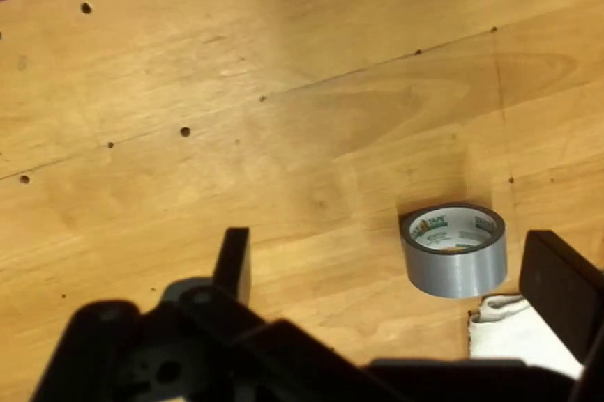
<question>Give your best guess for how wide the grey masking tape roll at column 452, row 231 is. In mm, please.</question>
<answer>Around 85 millimeters.</answer>
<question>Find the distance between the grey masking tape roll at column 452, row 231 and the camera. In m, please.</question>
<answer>Around 0.492 meters.</answer>
